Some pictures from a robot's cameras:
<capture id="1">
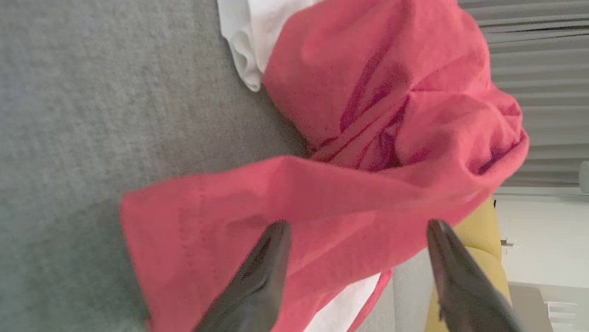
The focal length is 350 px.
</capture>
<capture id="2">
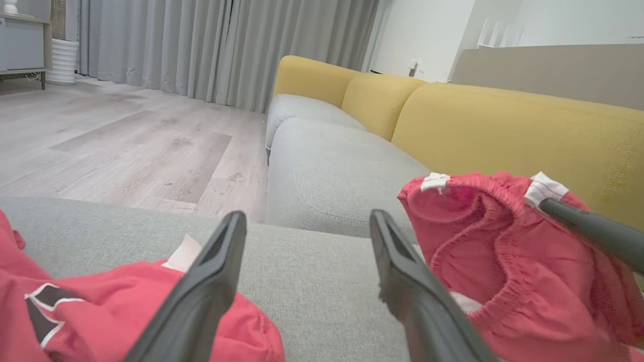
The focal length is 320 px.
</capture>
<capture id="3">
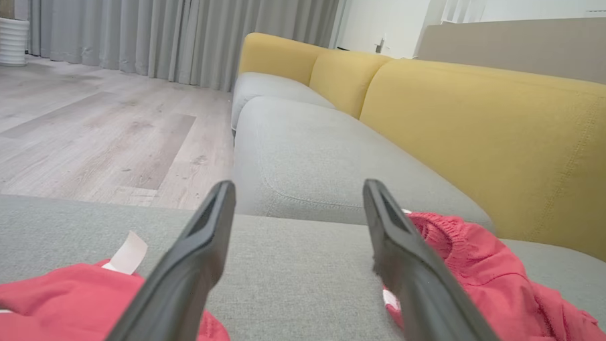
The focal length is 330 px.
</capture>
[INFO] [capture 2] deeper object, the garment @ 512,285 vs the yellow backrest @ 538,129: the yellow backrest
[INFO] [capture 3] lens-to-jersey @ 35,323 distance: 18 centimetres
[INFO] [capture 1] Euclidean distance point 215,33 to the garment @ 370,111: 7 centimetres
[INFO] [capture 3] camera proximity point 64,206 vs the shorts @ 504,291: the shorts @ 504,291
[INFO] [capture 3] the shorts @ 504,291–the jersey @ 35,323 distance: 32 centimetres
